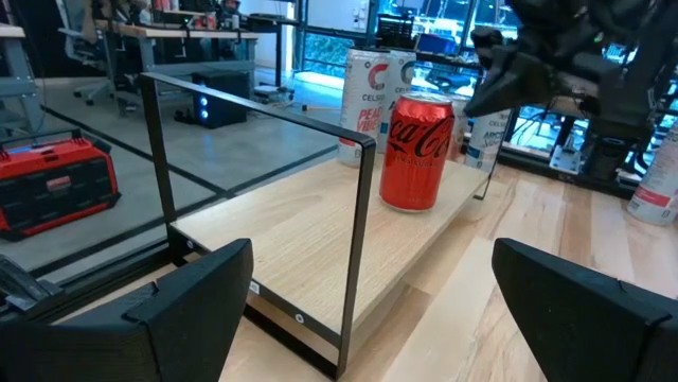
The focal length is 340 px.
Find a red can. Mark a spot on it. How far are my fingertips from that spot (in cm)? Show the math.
Where the fingertips would meet: pixel (373, 254), depth ≈ 11.0 cm
Red can: pixel (422, 120), depth ≈ 35.3 cm
Ahead = object depth - fingertip depth = 35.3 - 11.0 = 24.3 cm
Right of the fingertips ≈ 7.3 cm
Down from the fingertips ≈ -9.5 cm
Total distance = √(ahead² + right² + down²) = √(24.3² + 7.3² + (-9.5)²) = 27.1 cm
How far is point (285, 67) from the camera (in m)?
4.115
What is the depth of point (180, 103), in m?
3.371
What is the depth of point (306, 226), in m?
0.353
